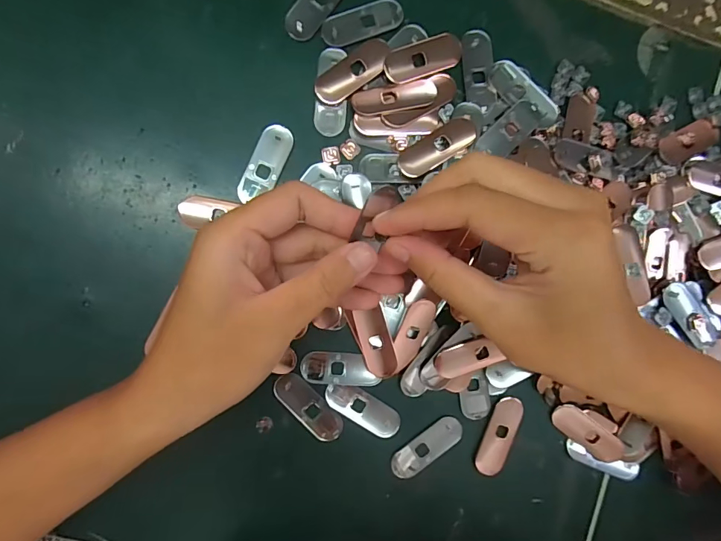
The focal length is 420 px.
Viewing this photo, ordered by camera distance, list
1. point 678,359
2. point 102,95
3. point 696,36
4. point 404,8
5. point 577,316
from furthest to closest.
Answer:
point 102,95, point 696,36, point 404,8, point 678,359, point 577,316

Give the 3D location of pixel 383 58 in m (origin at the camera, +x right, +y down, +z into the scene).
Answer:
(0.013, -0.125, 0.251)

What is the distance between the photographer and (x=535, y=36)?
267 millimetres

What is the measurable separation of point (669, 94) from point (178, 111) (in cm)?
60.6

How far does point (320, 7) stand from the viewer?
250 mm

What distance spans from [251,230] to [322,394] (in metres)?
0.122

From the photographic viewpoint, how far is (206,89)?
0.657m

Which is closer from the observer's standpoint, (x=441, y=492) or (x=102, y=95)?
(x=441, y=492)

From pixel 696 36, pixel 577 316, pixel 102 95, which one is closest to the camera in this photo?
pixel 577 316

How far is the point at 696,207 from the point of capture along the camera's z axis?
272 millimetres

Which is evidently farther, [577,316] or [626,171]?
[626,171]

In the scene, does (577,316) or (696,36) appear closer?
(577,316)

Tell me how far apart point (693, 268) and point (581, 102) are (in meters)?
0.127

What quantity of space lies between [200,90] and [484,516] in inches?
26.19

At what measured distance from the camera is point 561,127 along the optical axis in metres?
0.264

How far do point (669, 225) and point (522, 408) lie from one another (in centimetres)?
14.6

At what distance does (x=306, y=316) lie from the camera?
18.0 cm

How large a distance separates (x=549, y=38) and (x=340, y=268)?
8.27 inches

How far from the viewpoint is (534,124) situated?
25.8cm

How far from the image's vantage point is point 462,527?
270 mm

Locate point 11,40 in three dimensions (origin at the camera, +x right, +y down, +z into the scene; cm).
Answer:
(-37.0, -24.3, 44.4)

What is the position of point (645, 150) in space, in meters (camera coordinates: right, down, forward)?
(0.180, -0.076, 0.272)

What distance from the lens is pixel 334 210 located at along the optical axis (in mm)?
189
